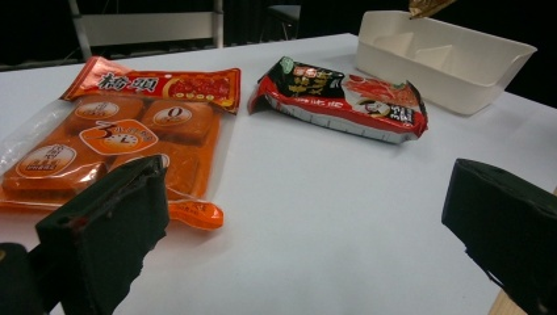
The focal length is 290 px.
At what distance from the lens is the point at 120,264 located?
64mm

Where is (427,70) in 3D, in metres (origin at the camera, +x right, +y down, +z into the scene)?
(0.218, -0.129, 0.415)

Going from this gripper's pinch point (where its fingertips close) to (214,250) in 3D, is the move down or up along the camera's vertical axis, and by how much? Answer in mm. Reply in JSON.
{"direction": "down", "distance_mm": 54}

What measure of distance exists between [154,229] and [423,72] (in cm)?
45.0

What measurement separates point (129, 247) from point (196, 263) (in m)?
0.124

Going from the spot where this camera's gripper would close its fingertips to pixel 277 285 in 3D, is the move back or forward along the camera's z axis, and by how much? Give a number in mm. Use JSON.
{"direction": "forward", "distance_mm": 62}

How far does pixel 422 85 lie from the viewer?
0.433 metres

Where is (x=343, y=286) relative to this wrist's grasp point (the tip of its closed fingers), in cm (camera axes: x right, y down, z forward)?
(3.2, 7.5, 6.7)

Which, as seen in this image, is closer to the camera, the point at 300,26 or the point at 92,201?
the point at 92,201

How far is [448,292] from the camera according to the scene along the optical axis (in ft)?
0.612

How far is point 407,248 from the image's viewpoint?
0.692 feet

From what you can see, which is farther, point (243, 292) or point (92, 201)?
point (243, 292)

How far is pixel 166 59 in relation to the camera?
0.442m

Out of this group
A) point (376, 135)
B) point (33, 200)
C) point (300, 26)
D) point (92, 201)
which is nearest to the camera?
point (92, 201)

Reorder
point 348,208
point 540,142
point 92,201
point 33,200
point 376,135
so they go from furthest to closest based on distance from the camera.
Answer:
point 540,142, point 376,135, point 348,208, point 33,200, point 92,201

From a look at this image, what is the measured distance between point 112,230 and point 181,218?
0.128m

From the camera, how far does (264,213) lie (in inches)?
8.69

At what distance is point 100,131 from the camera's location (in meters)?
0.239

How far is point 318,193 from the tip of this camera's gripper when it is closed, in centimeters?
13.7

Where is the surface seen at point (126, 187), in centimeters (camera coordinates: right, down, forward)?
(-3.6, 0.7, 6.8)

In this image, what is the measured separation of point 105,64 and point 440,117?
45.2cm

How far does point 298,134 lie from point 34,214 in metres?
0.235

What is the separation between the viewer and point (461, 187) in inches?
3.11

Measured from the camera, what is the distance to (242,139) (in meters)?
0.296

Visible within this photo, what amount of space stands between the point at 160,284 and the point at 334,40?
638 millimetres

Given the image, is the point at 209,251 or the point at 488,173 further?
the point at 209,251

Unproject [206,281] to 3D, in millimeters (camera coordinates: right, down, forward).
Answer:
(-43, 75, 172)
